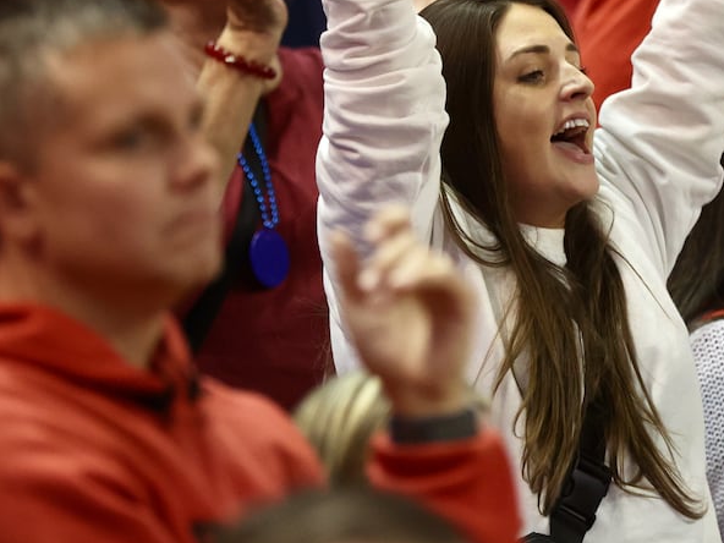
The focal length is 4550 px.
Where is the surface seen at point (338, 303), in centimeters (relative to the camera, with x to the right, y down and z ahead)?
(-3, 4, 571)

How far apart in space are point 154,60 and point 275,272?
2.91 metres

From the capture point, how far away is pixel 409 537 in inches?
139

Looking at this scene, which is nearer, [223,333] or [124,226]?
[124,226]

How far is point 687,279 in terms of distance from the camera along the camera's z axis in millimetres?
6913

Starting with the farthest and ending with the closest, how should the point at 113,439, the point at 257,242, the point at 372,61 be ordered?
1. the point at 257,242
2. the point at 372,61
3. the point at 113,439

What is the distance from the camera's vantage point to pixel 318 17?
32.9ft

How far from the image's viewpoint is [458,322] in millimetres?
4065

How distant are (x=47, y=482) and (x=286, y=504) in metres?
0.26

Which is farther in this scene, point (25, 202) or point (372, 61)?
point (372, 61)

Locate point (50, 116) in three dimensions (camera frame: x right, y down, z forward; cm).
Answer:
(-27, -14, 403)

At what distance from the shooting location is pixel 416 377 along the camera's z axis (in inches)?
158

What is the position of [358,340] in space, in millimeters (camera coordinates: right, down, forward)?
(-3, 61, 4057)

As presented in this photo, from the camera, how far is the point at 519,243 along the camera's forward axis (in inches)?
236

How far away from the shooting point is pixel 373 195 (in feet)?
18.9

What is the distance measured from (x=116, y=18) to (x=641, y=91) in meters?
2.49

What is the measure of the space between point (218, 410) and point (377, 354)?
32cm

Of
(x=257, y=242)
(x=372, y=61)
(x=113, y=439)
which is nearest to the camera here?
(x=113, y=439)

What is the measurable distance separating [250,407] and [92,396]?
413 mm

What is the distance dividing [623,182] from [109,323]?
2.47m

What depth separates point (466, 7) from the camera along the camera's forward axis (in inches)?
247

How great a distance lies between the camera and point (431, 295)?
13.3ft

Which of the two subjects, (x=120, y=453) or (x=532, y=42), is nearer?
(x=120, y=453)
